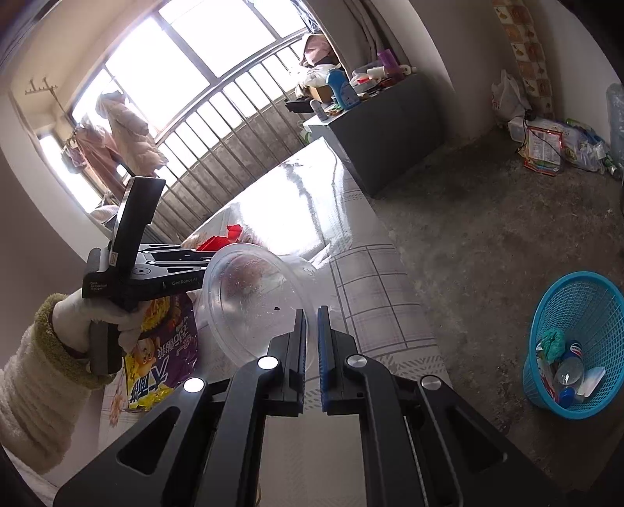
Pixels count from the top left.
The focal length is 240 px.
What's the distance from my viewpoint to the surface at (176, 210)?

About 90.0 in from the camera.

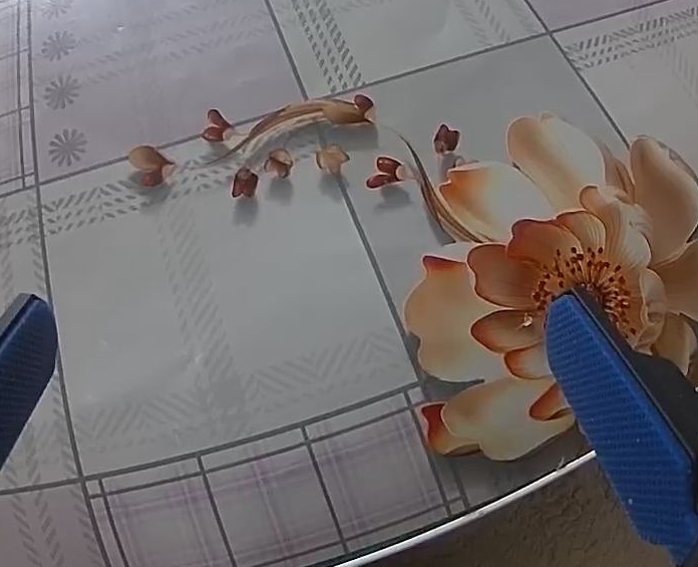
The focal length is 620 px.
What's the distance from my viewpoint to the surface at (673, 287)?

About 7.1 in from the camera.

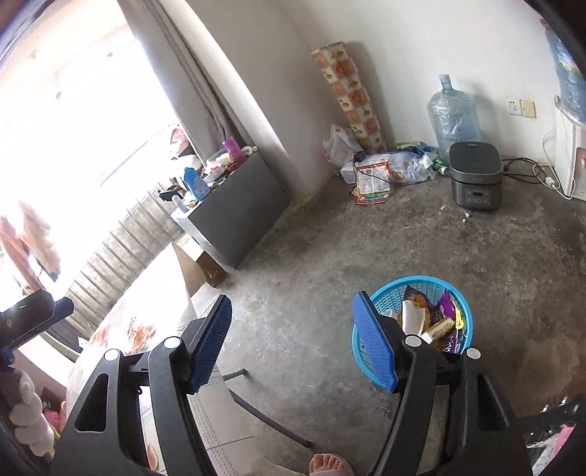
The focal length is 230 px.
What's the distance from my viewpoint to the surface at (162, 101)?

About 75.3 in from the camera.

